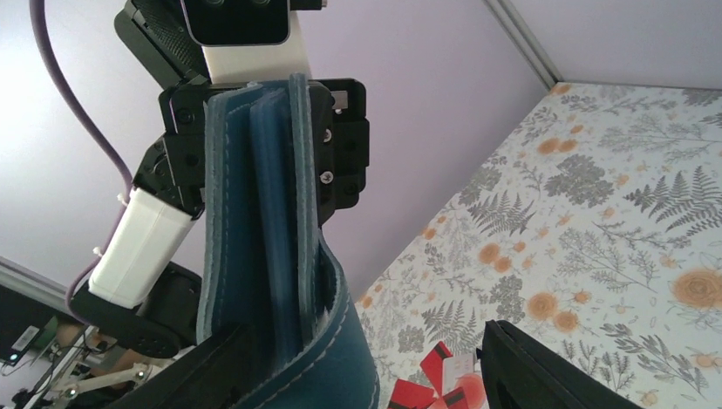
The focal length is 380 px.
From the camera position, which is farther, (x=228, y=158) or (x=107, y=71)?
(x=107, y=71)

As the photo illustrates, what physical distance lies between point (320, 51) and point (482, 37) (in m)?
0.336

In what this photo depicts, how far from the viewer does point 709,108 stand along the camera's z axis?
50.5cm

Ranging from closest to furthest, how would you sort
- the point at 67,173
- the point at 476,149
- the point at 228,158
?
the point at 228,158
the point at 67,173
the point at 476,149

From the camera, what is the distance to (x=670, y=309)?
39.9 centimetres

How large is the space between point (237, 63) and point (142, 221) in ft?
0.710

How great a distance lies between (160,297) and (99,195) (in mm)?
434

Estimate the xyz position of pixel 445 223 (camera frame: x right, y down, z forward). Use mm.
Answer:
(177, 40, 786)

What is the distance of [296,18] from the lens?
17.4 cm

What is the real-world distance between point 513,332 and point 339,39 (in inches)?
28.29

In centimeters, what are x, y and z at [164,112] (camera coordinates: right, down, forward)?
(-9.1, -4.2, 17.3)

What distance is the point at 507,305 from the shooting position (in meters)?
0.553

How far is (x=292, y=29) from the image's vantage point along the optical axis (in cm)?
17.4

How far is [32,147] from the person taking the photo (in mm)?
675

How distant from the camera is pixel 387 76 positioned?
2.471 ft

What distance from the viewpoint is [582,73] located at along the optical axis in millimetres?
740

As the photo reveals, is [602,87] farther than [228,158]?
Yes

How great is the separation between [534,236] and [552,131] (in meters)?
0.245

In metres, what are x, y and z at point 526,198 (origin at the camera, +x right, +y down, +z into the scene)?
(0.293, -0.011, 0.658)

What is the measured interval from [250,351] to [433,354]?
1.861ft

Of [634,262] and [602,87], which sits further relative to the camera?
[602,87]

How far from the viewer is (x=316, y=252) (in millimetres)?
96

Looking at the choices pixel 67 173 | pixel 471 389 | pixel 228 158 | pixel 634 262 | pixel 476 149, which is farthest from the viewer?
pixel 476 149
